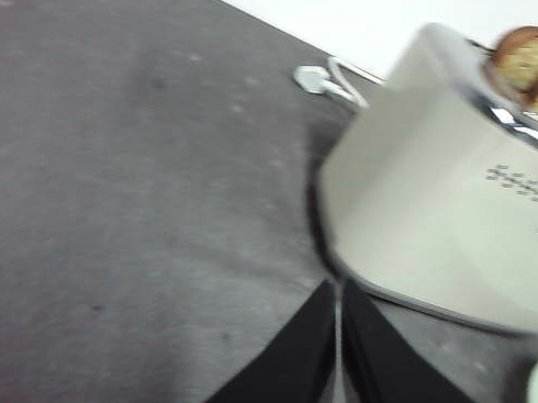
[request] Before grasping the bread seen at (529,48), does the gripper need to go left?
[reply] No.
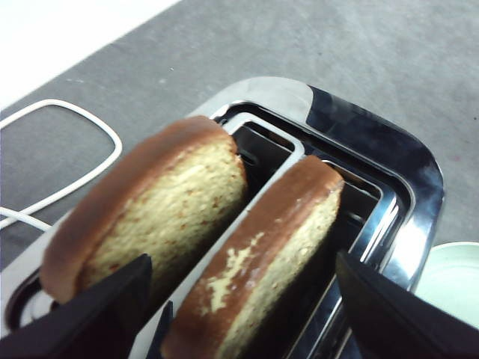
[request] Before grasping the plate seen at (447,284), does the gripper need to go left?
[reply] No.
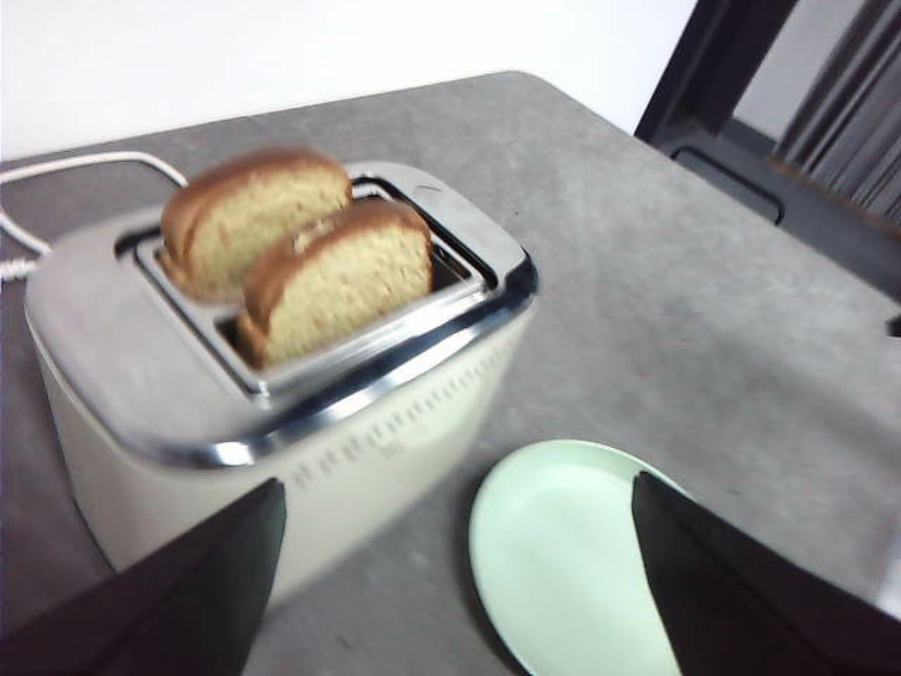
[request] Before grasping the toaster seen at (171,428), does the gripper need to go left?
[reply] Yes.
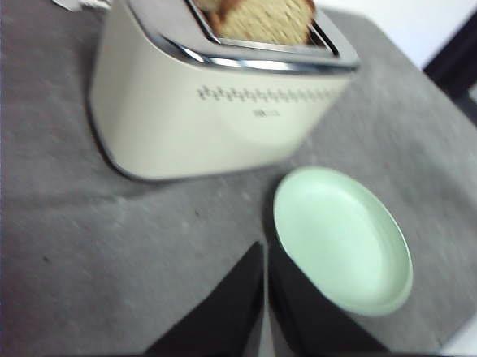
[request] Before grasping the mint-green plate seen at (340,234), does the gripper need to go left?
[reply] No.
